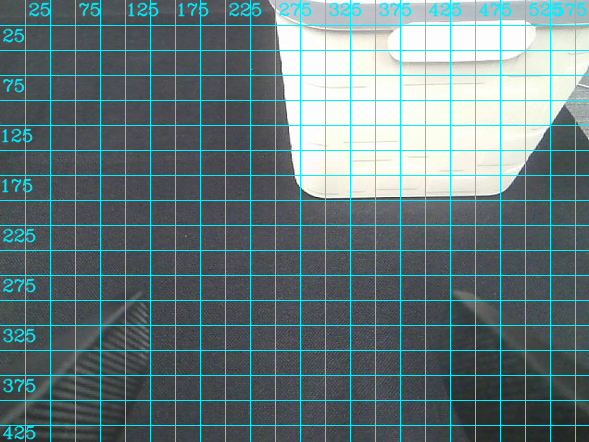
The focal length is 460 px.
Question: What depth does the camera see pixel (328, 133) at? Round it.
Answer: approximately 38 centimeters

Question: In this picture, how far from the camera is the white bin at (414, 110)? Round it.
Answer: approximately 35 centimeters

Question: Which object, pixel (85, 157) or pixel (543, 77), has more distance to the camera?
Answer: pixel (85, 157)

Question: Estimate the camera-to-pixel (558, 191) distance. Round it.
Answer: approximately 47 centimeters

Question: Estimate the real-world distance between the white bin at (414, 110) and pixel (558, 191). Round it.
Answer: approximately 22 centimeters

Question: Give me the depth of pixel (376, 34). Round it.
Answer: approximately 30 centimeters

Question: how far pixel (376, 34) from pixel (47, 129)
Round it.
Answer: approximately 40 centimeters

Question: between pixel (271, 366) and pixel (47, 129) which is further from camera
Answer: pixel (47, 129)

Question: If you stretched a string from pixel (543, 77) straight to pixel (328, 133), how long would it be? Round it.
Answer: approximately 16 centimeters

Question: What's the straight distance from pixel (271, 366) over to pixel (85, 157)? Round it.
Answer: approximately 30 centimeters

